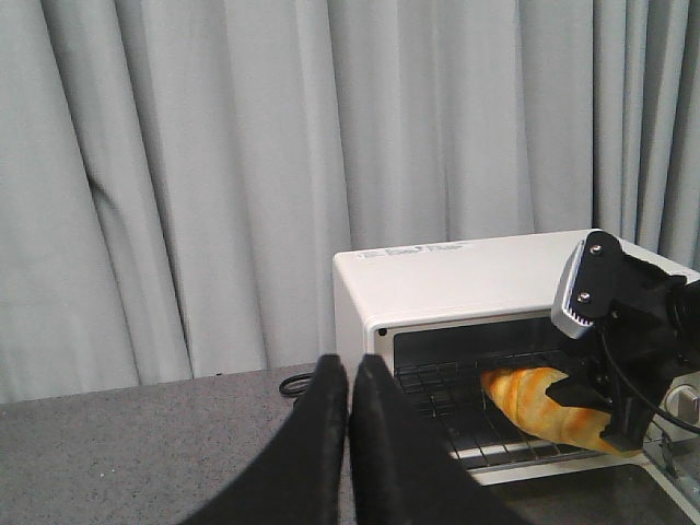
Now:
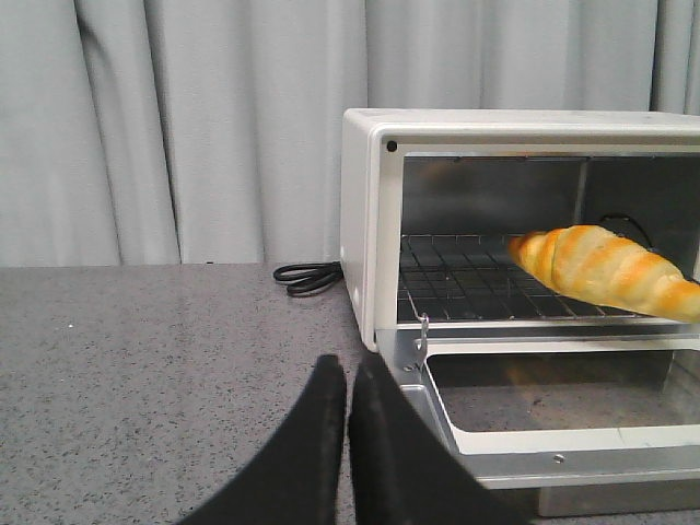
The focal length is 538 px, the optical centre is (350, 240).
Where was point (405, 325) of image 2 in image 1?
hidden
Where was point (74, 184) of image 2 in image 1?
[94, 319]
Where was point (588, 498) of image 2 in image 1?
out of view
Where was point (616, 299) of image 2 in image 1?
[568, 438]
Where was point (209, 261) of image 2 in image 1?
[218, 373]
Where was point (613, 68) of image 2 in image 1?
[559, 174]
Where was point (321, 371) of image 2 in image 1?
on the gripper
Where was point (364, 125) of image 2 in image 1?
[356, 300]
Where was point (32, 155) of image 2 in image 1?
[53, 298]
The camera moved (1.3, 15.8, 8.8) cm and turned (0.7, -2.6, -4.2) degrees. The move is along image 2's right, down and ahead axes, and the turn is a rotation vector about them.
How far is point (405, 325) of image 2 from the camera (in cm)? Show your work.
Same point in image 1: hidden, so can't triangulate
Estimated depth ~ 43.6 cm
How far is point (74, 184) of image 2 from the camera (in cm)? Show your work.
Same point in image 1: (94, 319)
Lens distortion: small
Without the rotation = (94, 319) rotated by (-0.7, 2.6, 4.2) degrees = (118, 306)
Parallax in y = 306 - 184 = 122 px
Pixels from centre = 306 - 240 = 66 px
Depth = (focal length * move down - pixels from centre * move ahead) / parallax = (538 * 15.8 - 66 * 8.8) / 122 = (8500.4 - 580.8) / 122 = 7919.6 / 122 = 64.9 cm
